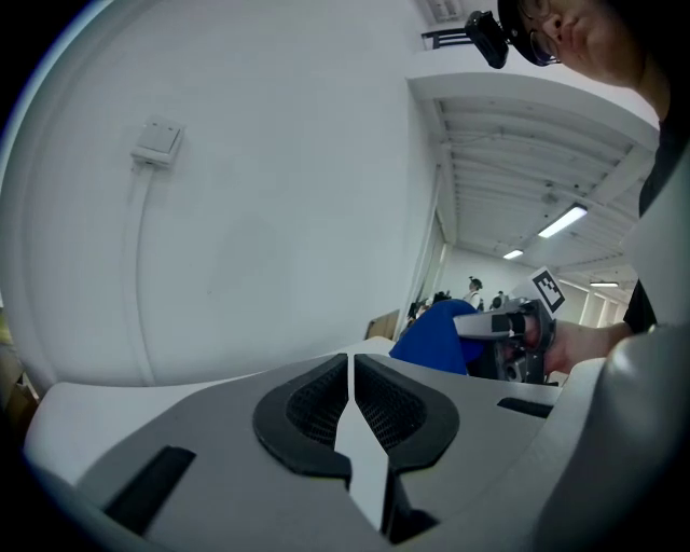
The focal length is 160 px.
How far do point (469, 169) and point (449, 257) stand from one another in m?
3.71

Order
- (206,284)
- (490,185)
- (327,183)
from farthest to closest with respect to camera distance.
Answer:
1. (490,185)
2. (327,183)
3. (206,284)

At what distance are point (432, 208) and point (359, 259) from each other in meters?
1.41

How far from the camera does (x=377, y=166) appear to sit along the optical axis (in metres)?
0.69

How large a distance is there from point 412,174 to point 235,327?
4.410 feet

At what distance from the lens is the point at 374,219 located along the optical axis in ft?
2.61

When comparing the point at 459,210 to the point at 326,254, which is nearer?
the point at 326,254

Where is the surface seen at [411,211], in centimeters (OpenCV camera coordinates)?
(49.0, -50.6, 119.1)

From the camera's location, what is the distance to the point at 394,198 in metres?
0.90

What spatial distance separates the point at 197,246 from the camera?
0.904 ft

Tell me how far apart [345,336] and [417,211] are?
119.3cm

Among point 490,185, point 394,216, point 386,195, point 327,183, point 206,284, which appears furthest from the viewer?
point 490,185

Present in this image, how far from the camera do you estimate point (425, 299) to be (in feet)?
13.36

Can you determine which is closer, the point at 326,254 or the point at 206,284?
the point at 206,284

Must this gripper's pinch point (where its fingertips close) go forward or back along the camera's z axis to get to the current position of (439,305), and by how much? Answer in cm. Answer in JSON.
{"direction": "forward", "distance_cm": 6.6}

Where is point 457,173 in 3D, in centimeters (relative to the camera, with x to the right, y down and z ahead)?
(149.3, -141.9, 177.9)

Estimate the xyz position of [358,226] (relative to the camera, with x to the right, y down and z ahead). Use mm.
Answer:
(42, -217, 704)

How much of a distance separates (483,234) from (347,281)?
4.60m

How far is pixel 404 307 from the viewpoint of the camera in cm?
174.6

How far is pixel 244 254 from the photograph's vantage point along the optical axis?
36.8 cm

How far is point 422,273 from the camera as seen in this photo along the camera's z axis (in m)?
2.99

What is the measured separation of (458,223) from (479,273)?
195.3 centimetres

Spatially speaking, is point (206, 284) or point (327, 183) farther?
point (327, 183)

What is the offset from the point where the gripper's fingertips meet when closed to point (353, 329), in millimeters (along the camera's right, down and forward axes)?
(15, 258, 807)

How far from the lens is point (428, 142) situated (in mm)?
1184

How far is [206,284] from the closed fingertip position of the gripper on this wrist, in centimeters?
39.4

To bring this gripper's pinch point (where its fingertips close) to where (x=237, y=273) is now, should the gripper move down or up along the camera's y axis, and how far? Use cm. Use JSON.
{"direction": "up", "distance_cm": 6.0}
